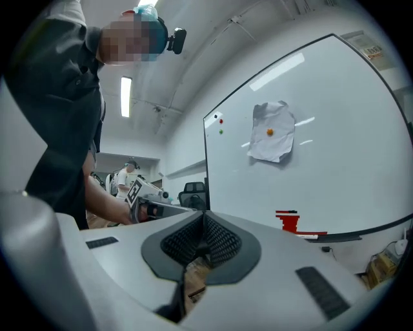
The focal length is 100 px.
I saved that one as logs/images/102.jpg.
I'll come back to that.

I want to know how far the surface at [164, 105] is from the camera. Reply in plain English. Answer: I'd say 2.28 metres.
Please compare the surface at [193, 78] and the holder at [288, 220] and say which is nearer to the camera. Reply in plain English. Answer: The holder at [288, 220] is closer to the camera.
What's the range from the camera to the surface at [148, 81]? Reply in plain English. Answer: That's 1.54 metres.
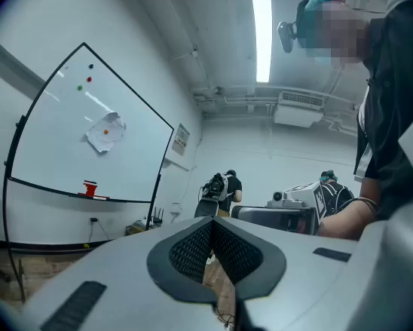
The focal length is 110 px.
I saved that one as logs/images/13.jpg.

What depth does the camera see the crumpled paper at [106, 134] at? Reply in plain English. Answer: The depth is 0.66 metres.
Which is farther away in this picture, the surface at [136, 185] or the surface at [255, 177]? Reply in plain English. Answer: My answer is the surface at [255, 177].
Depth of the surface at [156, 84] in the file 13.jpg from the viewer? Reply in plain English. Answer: Roughly 1.44 metres from the viewpoint.
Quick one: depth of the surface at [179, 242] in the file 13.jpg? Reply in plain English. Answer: 0.06 metres from the camera.
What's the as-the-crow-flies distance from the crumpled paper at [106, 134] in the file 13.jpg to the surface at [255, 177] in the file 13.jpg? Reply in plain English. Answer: My estimate is 2.50 metres.
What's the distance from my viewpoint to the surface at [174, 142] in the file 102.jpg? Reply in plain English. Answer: 2.82 metres or so.
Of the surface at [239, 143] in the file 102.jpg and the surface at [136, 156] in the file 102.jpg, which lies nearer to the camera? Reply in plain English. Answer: I'd say the surface at [239, 143] in the file 102.jpg.
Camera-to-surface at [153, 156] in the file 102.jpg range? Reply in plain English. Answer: Close to 3.34 metres.
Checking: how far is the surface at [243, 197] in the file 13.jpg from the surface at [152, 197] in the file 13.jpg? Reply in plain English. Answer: I'd say 1.80 metres.
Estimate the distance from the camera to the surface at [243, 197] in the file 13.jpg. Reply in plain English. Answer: That's 2.29 metres.
